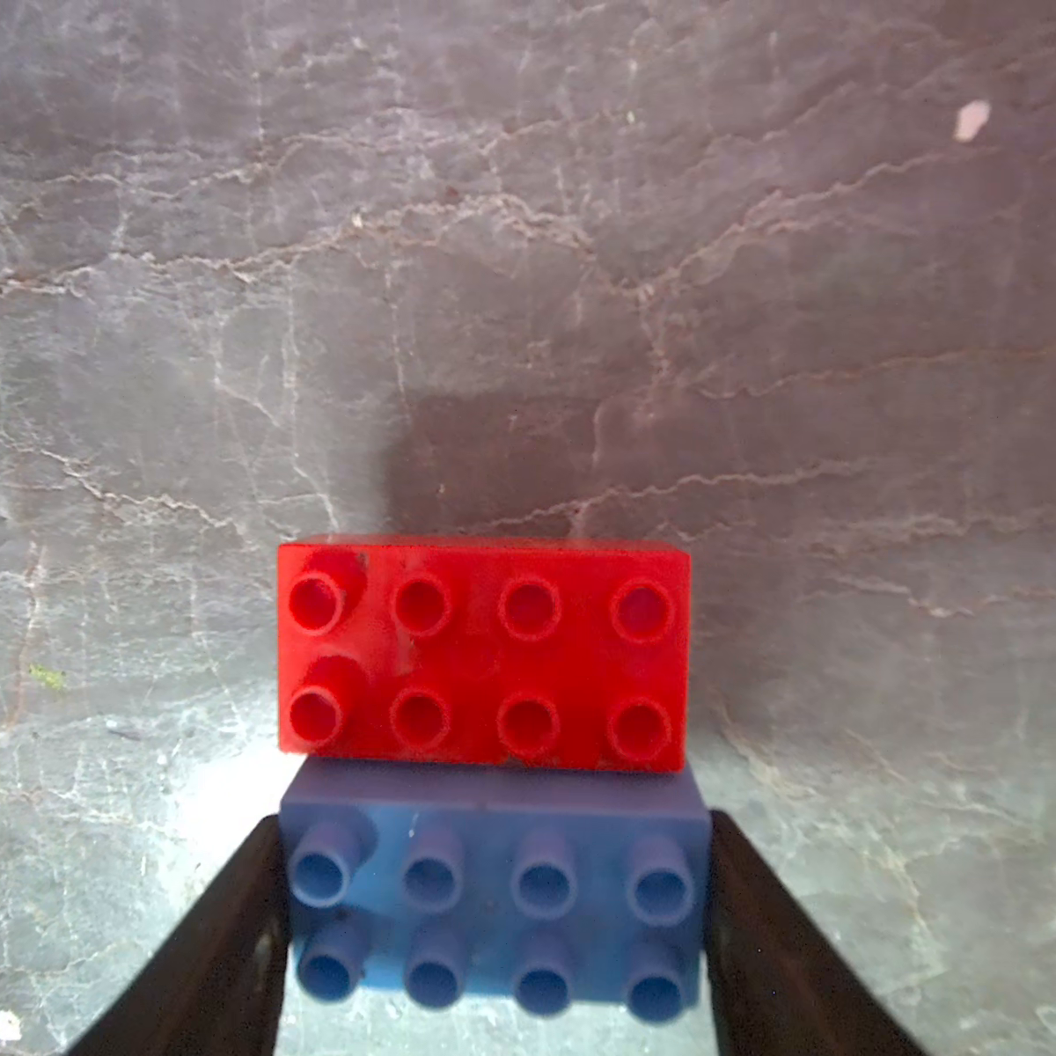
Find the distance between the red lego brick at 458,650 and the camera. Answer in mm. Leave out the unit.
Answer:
89
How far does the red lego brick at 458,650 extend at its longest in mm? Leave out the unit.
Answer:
62
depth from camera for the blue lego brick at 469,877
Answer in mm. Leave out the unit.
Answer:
86
